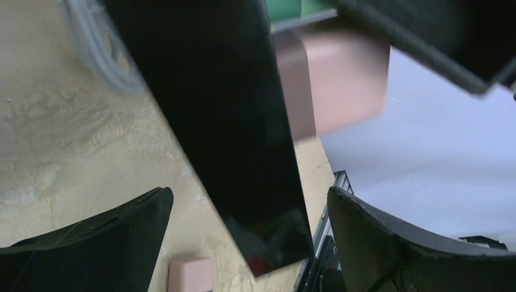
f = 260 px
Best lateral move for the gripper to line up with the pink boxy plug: right.
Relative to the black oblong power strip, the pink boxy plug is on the right in the image.
